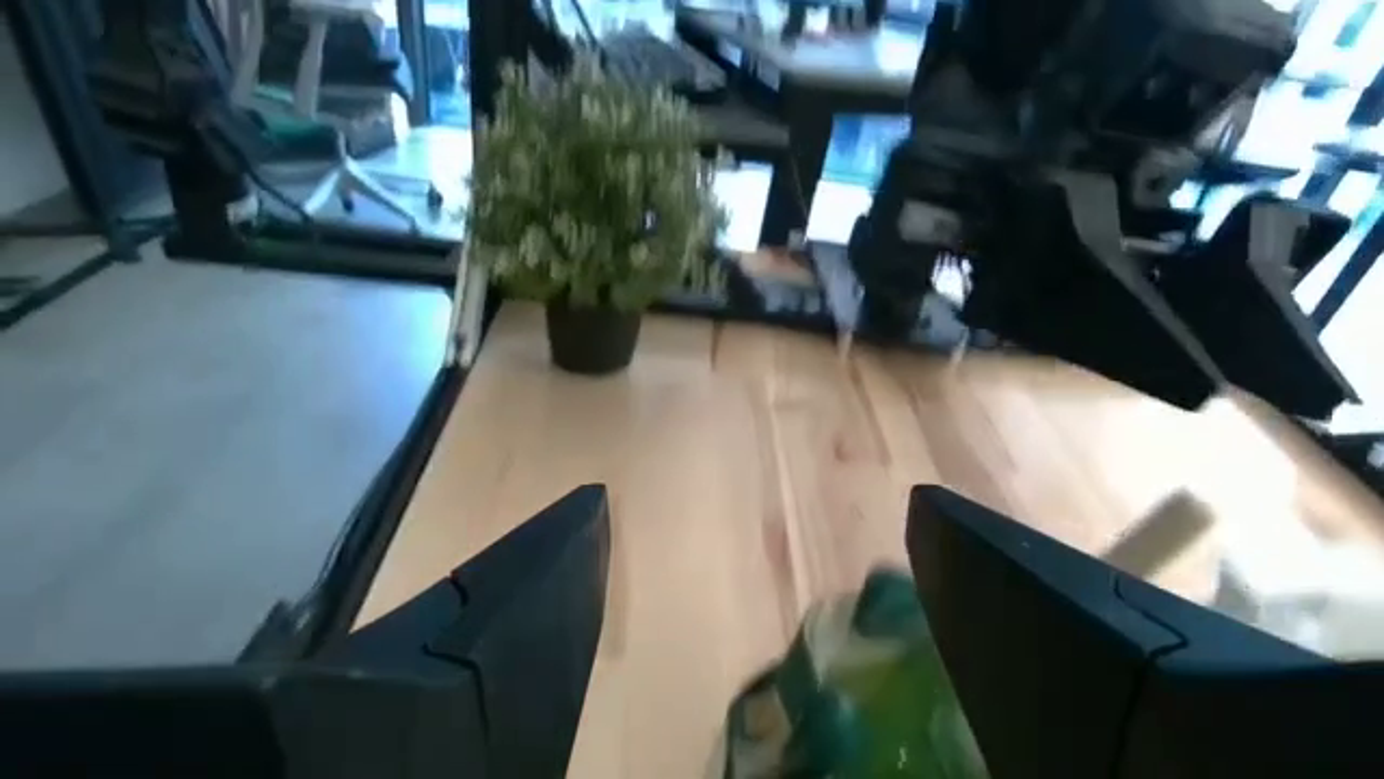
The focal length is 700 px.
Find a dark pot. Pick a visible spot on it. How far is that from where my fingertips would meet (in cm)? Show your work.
Where the fingertips would meet: at (774, 511), depth: about 10.9 cm
Dark pot: at (593, 334), depth: about 51.4 cm
Forward = object depth - fingertip depth = 51.4 - 10.9 = 40.5 cm
Right of the fingertips: about -9.3 cm
Down from the fingertips: about -6.0 cm
Total distance = sqrt(forward^2 + right^2 + down^2) = sqrt(40.5^2 + (-9.3)^2 + (-6.0)^2) = 42.0 cm
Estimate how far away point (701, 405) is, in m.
0.53
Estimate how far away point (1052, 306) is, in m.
0.21
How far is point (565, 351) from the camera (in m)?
0.53
